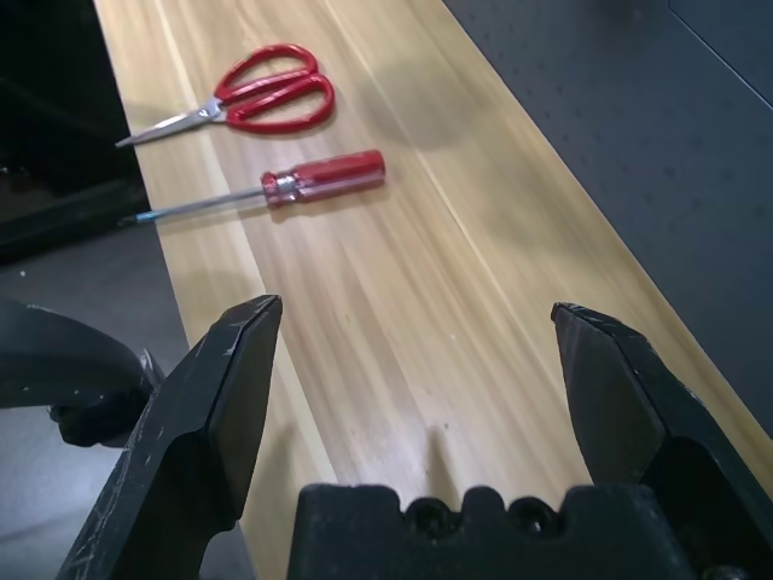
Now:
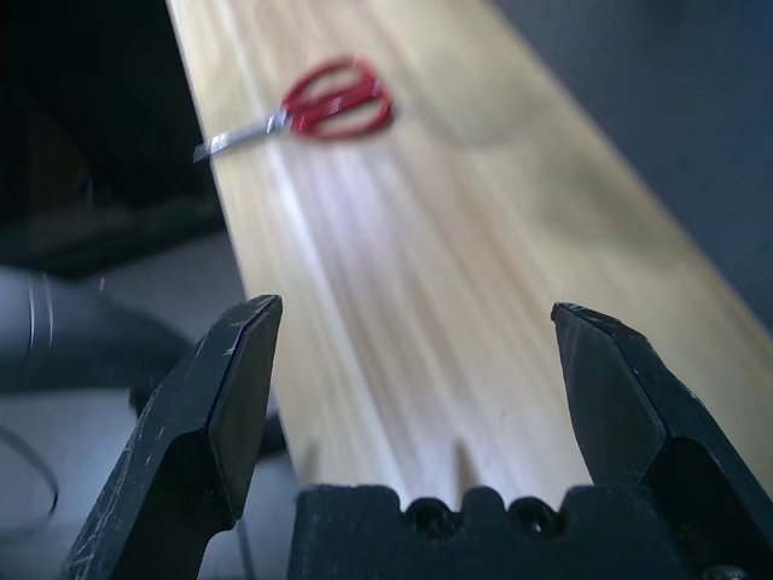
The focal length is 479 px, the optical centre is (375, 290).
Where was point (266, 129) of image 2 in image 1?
[198, 118]
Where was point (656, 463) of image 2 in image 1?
on the gripper
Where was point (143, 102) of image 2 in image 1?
[61, 78]
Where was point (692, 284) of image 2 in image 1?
[627, 288]
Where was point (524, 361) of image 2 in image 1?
[467, 367]
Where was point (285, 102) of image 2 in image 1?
[219, 88]
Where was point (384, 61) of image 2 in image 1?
[326, 50]
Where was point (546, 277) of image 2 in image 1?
[489, 280]
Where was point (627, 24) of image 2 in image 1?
[570, 29]
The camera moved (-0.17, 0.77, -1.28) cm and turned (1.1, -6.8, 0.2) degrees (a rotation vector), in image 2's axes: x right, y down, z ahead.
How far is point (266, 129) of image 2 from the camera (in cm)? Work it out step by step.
In image 1: (198, 118)
Lens distortion: small
Without the rotation = (198, 118) rotated by (-1.1, 6.8, -0.2) degrees = (261, 135)
Shift in y = 135 − 129 = 6 px, too small to triangulate
Depth by eye ≈ 38.8 cm
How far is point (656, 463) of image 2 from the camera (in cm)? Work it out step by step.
In image 1: it moves with the camera, so can't triangulate
Depth by eye ≈ 8.0 cm
